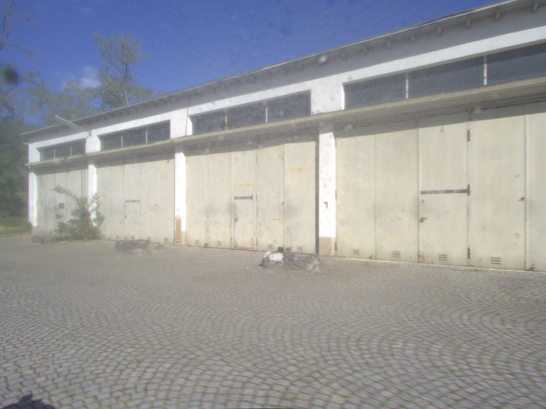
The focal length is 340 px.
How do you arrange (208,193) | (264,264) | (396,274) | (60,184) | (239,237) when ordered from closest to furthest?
(396,274) → (264,264) → (239,237) → (208,193) → (60,184)

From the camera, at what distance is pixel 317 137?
10015 millimetres

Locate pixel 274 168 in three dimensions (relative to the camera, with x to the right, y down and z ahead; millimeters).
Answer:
(27, -1121, 10762)

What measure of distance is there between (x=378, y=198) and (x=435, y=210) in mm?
1392

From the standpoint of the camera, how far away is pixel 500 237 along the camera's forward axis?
7.68m

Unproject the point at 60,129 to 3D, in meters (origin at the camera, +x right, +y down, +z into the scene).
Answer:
(-11.23, -3.80, 17.48)

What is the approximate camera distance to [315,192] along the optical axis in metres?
10.0

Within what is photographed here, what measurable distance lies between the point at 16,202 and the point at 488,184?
55.9 metres

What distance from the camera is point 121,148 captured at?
46.7 ft

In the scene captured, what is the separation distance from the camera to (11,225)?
20593 mm

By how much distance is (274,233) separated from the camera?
1072 cm

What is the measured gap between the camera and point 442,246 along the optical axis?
8.27 metres

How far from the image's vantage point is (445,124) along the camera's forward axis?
27.2 feet

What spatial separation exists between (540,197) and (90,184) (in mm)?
16974

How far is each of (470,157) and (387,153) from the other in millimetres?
1872

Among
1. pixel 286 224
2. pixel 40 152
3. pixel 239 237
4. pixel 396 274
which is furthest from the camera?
pixel 40 152

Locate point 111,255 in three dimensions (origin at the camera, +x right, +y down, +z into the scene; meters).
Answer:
(-5.13, 1.54, 10.43)

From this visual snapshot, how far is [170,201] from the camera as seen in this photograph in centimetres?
1328

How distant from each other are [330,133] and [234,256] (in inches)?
178

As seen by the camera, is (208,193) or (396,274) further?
(208,193)

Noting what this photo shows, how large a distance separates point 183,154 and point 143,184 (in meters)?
2.72

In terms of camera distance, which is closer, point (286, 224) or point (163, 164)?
point (286, 224)
